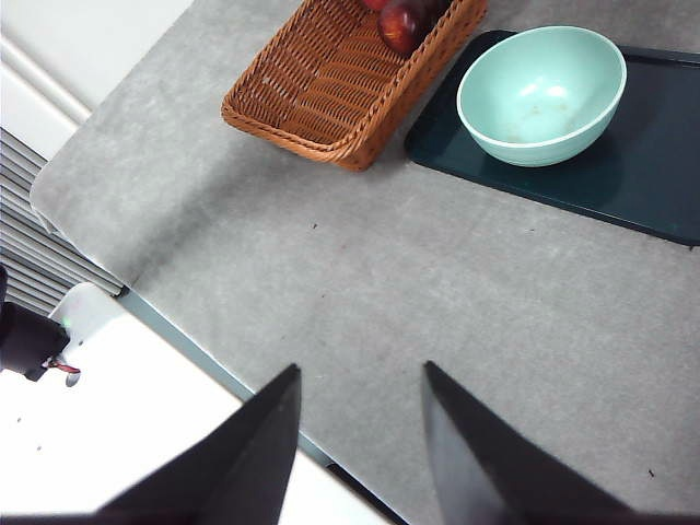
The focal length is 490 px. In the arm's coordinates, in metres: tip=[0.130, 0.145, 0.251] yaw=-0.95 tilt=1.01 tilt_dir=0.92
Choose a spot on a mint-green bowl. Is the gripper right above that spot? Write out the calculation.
Mint-green bowl: at (538, 97)
Spot straight below the gripper: (519, 499)
Gap right in the picture ≈ 0.070 m
Gap up in the picture ≈ 0.305 m
Picture right, in the arm's axes = (cos(yaw), sin(yaw)) = (cos(-0.95), sin(-0.95)) = (0.582, -0.813)
Picture up, in the arm's axes = (-sin(yaw), cos(yaw)) = (0.813, 0.582)
Move = gap right · picture right + gap up · picture up = 0.070 · (0.582, -0.813) + 0.305 · (0.813, 0.582) = (0.289, 0.121) m
New position = tip + move = (0.130, 0.145) + (0.289, 0.121) = (0.419, 0.266) m
Distance to move = √(0.289² + 0.121²) = 0.313 m
Lined up (within 0.02 m)? 0.313 ≥ 0.02, so no
